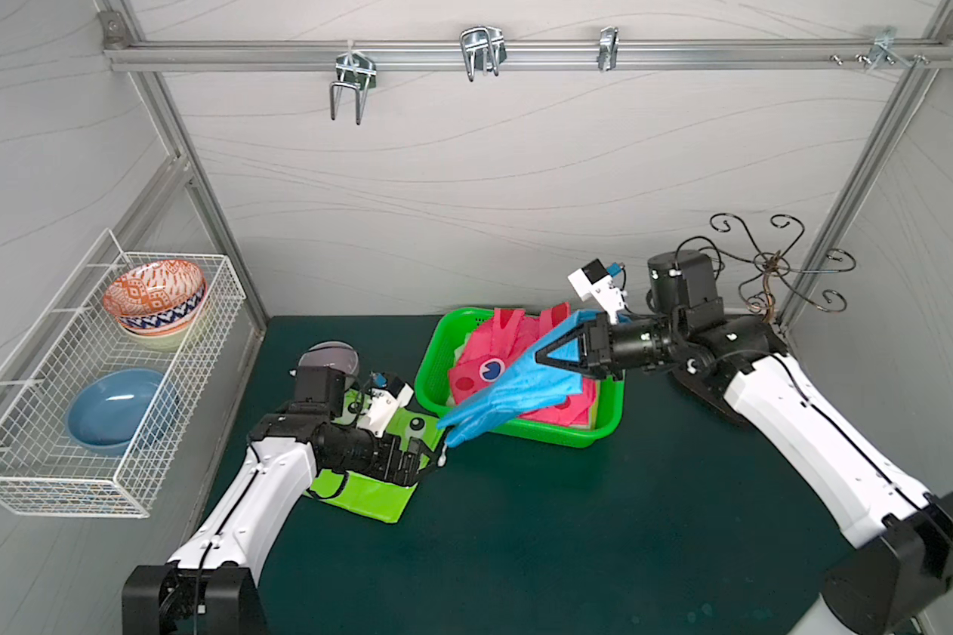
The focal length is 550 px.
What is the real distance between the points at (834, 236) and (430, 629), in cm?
102.4
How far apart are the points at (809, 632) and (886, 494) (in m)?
0.22
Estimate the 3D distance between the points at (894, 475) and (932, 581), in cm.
10.4
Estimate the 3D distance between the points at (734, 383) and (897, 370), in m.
0.40
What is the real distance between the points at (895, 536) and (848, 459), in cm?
7.3
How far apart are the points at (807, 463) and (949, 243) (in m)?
0.57
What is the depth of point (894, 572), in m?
0.43
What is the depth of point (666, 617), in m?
0.84
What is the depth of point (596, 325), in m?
0.64
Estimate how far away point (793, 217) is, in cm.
93.2
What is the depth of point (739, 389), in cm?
53.9
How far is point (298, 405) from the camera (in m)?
0.68
